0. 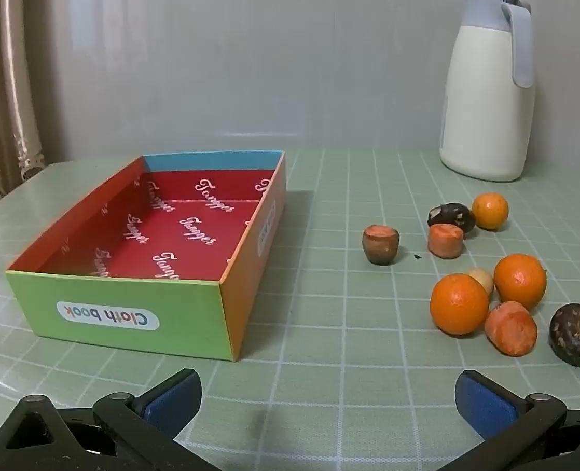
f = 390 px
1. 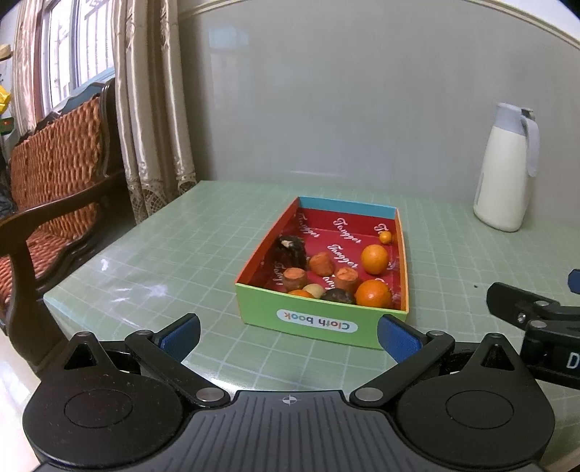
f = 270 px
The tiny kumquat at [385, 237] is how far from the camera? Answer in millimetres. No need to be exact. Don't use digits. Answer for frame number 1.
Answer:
Four hundred four millimetres
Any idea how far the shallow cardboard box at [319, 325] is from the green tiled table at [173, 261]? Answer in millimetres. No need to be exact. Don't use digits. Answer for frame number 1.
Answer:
Two hundred fifty-one millimetres
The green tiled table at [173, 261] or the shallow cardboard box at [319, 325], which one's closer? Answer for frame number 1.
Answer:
The shallow cardboard box
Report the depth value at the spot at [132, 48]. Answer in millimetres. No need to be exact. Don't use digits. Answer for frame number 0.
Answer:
Five hundred ninety-two millimetres
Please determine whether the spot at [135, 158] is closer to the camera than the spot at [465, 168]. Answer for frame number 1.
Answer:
No
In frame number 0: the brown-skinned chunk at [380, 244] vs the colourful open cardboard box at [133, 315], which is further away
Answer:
The brown-skinned chunk
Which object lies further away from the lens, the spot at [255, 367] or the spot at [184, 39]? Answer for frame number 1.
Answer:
The spot at [184, 39]
